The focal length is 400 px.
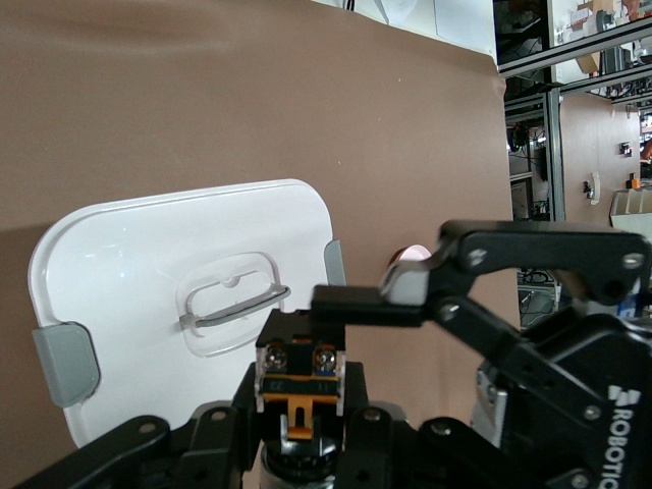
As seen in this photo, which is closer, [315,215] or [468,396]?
[315,215]

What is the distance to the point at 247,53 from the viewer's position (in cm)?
59.9

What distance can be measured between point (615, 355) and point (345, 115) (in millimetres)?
693

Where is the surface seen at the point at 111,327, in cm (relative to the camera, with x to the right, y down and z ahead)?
(-18.2, 6.6, 32.8)

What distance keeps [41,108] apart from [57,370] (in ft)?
0.950

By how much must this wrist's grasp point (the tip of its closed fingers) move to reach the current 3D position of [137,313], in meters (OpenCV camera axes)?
(-0.157, -0.006, 0.178)

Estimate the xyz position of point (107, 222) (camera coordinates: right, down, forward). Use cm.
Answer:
(-18.4, -2.2, 32.5)

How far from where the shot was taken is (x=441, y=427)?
4.28 inches

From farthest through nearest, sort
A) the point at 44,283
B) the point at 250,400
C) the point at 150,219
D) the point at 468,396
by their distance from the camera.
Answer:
the point at 468,396
the point at 150,219
the point at 44,283
the point at 250,400

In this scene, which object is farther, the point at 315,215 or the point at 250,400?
the point at 315,215

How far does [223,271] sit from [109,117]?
0.797ft

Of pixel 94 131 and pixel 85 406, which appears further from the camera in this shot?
pixel 94 131

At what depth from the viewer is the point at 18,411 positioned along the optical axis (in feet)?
1.339

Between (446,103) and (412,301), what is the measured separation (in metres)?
1.026

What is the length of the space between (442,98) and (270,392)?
1.045 meters

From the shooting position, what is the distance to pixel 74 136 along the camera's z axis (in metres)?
0.441

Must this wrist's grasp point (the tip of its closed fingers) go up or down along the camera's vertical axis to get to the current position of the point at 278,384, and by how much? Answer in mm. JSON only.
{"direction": "up", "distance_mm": 22}

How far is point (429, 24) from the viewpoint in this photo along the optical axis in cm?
98.4

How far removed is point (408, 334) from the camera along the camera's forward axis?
2.997 feet

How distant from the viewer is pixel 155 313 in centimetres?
35.4

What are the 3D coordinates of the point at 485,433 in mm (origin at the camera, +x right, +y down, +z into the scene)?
(57, 68, 143)

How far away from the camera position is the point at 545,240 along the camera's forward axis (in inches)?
5.04

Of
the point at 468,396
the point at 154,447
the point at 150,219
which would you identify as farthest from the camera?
the point at 468,396

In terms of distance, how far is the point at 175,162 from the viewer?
521mm

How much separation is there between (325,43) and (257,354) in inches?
28.38

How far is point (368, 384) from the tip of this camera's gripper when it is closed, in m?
0.690

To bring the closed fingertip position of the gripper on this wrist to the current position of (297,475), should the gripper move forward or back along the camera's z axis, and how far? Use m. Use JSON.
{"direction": "back", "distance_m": 0.043}
